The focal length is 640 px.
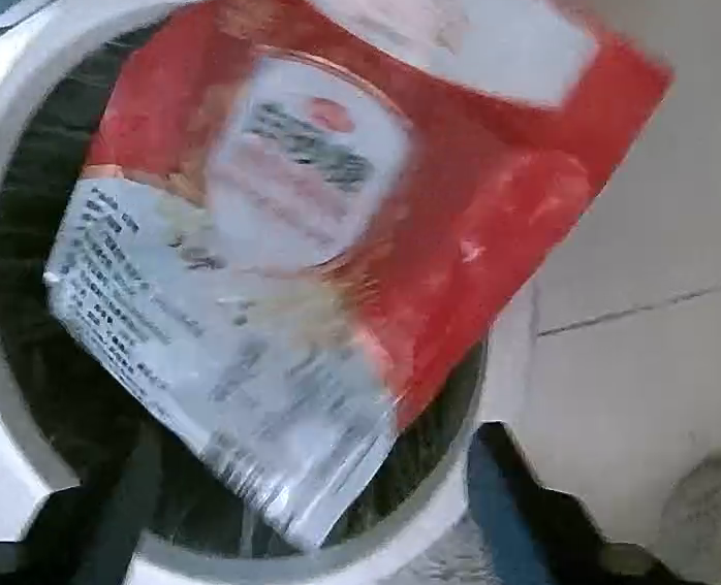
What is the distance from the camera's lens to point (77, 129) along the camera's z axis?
0.24 metres

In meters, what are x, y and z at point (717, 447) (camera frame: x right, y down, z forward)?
(0.273, 0.119, 0.421)

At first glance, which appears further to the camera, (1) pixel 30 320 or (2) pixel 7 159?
(1) pixel 30 320

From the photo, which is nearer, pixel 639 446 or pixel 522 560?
pixel 522 560

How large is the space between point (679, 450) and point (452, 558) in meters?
0.20

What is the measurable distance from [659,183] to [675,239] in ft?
0.13

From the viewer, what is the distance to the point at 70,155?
0.25 m

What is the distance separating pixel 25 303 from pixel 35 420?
0.06 meters

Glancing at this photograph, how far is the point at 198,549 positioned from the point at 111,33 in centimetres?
22.1

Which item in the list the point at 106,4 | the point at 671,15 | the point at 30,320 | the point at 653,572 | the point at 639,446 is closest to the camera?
the point at 653,572

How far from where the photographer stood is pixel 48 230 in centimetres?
26.8

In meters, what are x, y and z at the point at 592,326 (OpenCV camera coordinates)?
(0.164, 0.025, 0.431)

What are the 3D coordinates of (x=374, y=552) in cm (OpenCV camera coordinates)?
(0.7, 10.4, 23.9)

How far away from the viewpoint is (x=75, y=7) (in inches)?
7.71

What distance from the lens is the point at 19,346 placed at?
267mm

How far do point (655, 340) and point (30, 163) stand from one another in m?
0.40

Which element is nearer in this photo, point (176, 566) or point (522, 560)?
point (522, 560)

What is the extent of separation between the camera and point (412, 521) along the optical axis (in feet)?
0.77

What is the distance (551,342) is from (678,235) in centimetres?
11.8

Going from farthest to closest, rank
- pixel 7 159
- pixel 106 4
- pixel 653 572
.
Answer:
pixel 7 159
pixel 106 4
pixel 653 572

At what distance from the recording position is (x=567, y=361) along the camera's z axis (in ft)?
1.44

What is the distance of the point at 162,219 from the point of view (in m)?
0.19

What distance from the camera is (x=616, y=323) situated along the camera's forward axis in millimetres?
426
